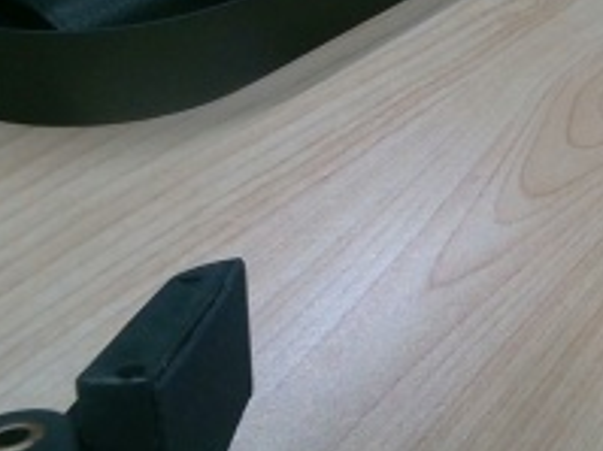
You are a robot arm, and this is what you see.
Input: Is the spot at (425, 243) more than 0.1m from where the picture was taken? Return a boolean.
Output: True
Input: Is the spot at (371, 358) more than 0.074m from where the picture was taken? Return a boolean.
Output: True
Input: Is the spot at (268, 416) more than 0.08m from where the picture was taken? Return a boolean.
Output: True
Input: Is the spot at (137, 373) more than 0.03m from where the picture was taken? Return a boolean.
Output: True
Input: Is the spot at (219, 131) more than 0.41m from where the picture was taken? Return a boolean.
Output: False
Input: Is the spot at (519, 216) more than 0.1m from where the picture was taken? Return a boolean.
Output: True
